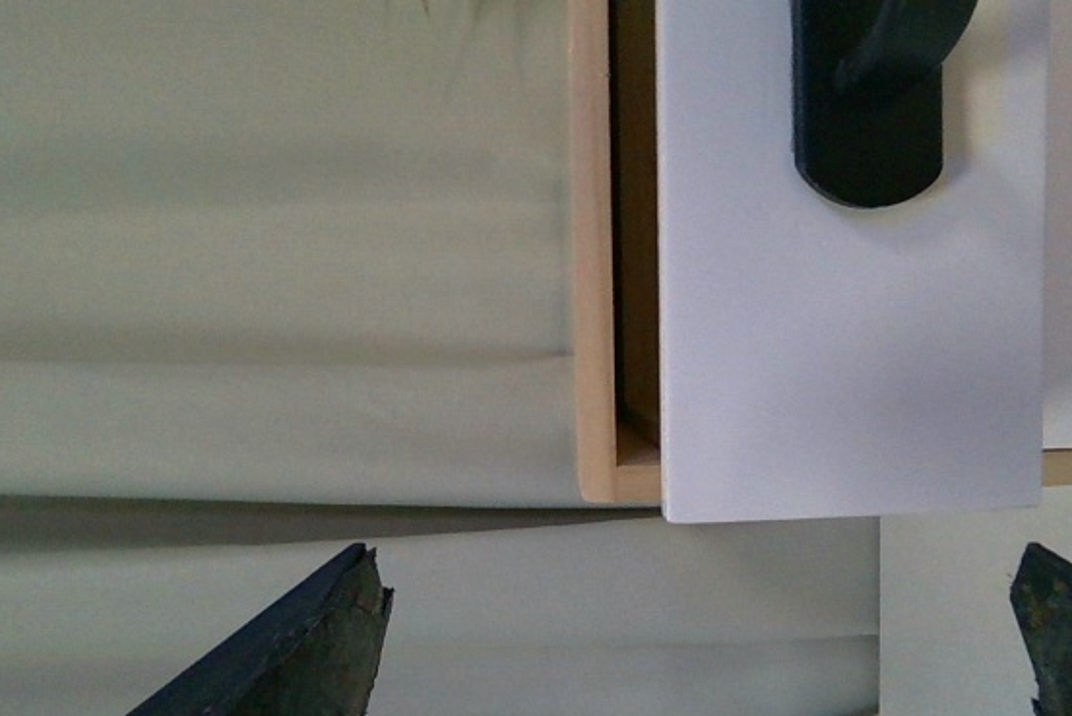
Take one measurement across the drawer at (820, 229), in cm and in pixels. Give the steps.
Actual size ≈ 7.5 cm
Endpoints: (660, 229), (1043, 229)
Size in the image = 1043 − 660 = 383 px
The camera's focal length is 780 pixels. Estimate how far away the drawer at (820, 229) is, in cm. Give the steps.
Distance = focal length × actual size / size in the image = 780 × 7.5 / 383 = 15.3 cm
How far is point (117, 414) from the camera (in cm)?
45.3
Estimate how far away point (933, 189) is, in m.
0.148
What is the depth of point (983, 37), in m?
0.146
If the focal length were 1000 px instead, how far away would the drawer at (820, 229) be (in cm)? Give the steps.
Distance = focal length × actual size / size in the image = 1000 × 7.5 / 383 = 19.6 cm
